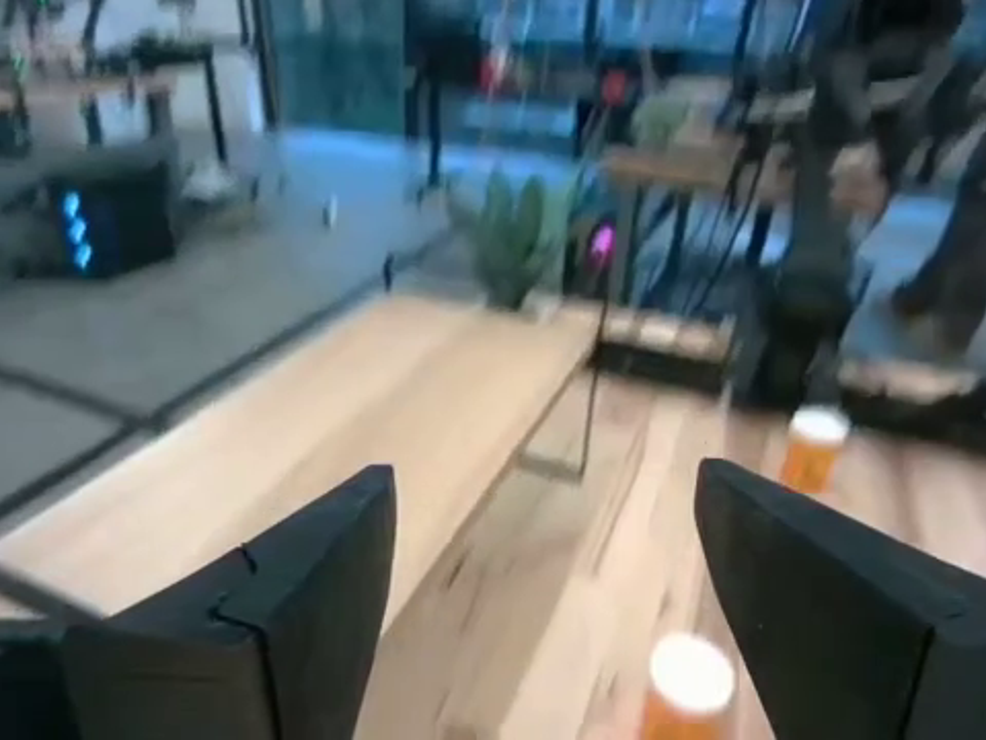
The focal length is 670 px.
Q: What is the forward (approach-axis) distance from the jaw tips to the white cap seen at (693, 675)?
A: approximately 7.3 inches
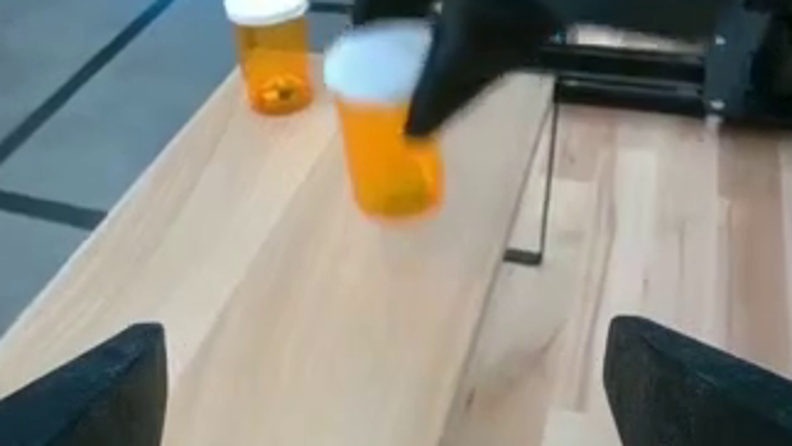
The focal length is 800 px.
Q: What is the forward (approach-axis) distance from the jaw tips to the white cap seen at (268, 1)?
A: approximately 13.7 inches
